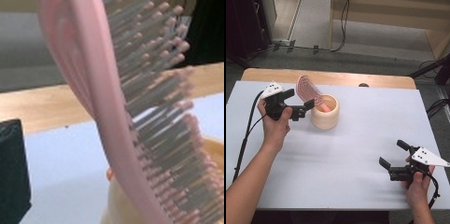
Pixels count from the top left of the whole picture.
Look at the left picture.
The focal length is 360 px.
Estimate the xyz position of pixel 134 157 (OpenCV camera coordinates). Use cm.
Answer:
(0.6, 1.1, 8.8)

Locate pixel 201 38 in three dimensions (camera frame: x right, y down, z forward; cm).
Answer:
(38.2, -31.2, 147.5)

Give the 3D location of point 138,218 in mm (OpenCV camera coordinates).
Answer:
(12, 48, 158)

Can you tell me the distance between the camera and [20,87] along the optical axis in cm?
164.1

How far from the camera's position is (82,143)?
1.135 feet

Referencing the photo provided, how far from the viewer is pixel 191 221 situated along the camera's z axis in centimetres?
12.9

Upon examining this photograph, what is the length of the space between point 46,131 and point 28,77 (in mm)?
1414

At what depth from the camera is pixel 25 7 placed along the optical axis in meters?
1.50

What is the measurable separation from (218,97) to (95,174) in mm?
232

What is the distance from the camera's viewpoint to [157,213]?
0.344ft

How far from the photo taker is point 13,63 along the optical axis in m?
1.81

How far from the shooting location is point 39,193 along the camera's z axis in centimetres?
28.7

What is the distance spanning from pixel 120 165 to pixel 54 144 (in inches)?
9.98

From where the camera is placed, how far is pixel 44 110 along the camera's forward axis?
402mm

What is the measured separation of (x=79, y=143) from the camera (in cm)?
34.6
